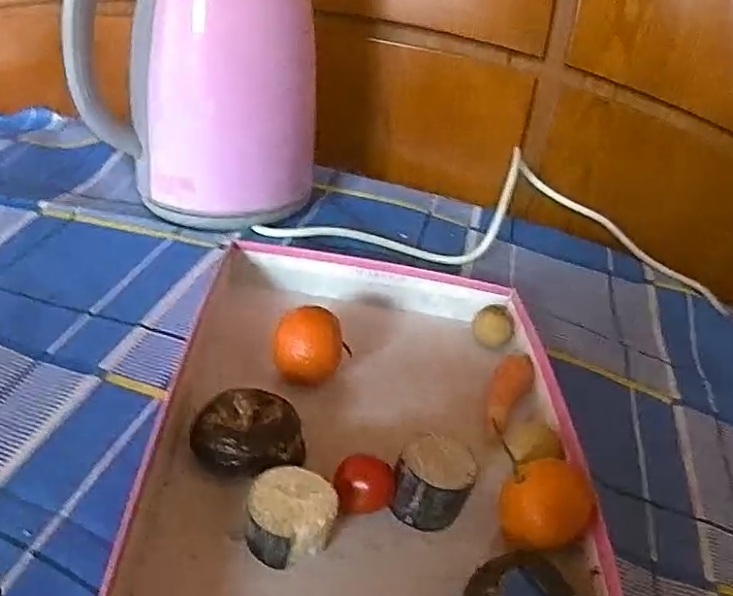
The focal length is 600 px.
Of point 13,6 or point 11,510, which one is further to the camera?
point 13,6

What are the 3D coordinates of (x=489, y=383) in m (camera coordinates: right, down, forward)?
(0.072, 0.047, 0.337)

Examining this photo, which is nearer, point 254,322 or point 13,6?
point 254,322

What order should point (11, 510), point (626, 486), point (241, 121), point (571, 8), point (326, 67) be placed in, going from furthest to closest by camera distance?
point (326, 67) → point (571, 8) → point (241, 121) → point (626, 486) → point (11, 510)

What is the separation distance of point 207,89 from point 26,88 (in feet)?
1.418

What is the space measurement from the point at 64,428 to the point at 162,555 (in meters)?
0.090

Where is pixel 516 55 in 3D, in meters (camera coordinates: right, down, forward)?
(0.150, -0.232, 0.527)

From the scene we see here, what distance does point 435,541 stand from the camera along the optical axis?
235 mm

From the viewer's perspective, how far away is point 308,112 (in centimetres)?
44.9

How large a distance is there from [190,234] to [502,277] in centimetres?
24.2

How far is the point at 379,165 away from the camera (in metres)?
0.600

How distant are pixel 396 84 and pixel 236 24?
219mm

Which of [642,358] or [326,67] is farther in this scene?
[326,67]

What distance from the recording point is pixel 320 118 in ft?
1.947

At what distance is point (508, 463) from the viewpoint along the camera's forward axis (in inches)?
11.19

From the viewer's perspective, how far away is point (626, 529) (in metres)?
0.269

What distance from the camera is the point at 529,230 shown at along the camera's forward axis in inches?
21.50

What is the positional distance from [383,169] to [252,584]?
470 millimetres

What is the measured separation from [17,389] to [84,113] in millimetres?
223

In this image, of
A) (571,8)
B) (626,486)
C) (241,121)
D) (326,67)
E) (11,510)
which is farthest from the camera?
(326,67)

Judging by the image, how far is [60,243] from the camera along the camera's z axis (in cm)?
39.9

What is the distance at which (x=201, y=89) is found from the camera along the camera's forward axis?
0.391 m

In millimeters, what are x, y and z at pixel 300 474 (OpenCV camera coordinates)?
(-25, 67, 220)
